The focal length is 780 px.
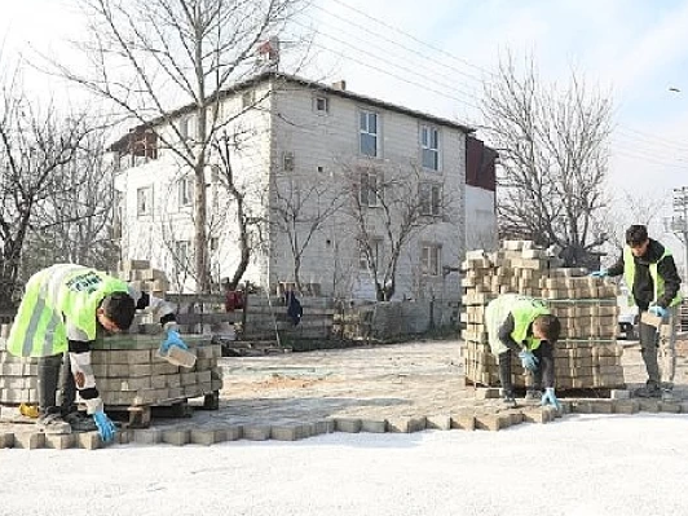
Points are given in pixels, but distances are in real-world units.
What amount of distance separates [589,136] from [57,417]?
29.6m

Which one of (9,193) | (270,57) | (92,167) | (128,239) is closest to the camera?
(9,193)

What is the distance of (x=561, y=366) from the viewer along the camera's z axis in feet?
28.5

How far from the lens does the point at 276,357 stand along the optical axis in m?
18.8

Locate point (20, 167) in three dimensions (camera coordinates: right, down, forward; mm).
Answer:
(-7444, -2084, 18257)

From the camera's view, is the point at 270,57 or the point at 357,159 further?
the point at 357,159

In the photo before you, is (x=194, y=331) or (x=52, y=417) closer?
(x=52, y=417)

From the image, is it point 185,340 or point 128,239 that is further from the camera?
point 128,239

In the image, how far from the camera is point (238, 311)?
20307 millimetres

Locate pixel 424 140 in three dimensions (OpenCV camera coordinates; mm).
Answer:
(3465, -5039, 33151)

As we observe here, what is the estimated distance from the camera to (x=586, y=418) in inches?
292

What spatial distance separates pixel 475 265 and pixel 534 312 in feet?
6.70

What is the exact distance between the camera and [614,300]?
8671 mm

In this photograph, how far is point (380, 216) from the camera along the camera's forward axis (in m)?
30.6

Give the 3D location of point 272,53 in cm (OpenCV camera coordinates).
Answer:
(-202, -576, 2204)

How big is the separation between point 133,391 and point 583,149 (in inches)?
1144

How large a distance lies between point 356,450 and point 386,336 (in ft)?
63.7

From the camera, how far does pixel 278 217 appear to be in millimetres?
27119

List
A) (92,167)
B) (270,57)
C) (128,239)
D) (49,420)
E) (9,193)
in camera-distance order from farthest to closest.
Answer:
(128,239) → (92,167) → (270,57) → (9,193) → (49,420)

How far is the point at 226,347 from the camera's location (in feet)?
62.8

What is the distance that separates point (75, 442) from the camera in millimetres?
6327

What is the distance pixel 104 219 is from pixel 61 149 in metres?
10.0

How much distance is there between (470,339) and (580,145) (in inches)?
993
